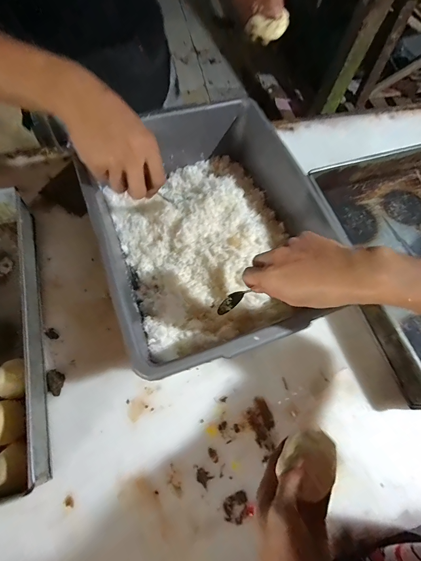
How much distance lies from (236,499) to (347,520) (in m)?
0.14

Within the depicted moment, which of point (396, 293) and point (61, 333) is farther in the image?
point (61, 333)

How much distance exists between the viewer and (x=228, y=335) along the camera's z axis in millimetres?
409

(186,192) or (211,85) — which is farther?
(211,85)

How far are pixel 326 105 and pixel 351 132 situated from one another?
1.02m

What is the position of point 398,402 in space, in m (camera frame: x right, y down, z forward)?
(0.276, 0.180, 0.444)

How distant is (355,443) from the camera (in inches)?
16.51

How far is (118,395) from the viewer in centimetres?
42.1

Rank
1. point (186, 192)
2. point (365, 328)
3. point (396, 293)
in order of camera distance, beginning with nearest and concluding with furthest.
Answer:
point (396, 293), point (365, 328), point (186, 192)

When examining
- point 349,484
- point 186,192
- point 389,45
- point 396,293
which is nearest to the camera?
point 396,293

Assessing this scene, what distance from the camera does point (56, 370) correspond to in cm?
42.2

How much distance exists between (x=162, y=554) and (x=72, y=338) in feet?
0.97

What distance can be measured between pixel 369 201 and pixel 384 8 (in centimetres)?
107.1

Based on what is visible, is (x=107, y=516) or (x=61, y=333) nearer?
(x=107, y=516)

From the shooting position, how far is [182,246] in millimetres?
474

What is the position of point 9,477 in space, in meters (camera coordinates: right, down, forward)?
(-0.232, 0.228, 0.349)

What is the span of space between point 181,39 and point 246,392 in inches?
99.52

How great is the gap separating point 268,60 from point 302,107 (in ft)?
1.18

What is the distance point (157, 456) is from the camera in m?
0.39

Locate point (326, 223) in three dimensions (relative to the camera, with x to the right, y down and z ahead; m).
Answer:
(0.160, -0.078, 0.417)

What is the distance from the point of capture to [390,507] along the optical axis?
389mm

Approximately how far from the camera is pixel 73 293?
18.86 inches

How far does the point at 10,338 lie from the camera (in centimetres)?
45.1
